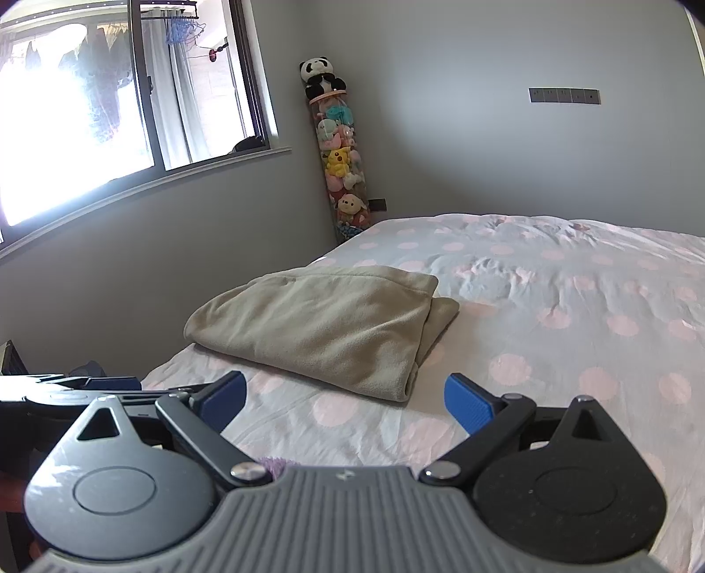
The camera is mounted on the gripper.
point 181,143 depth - 235.7 centimeters.
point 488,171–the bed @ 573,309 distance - 146.9 centimeters.
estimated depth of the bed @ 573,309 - 55.5 centimeters.
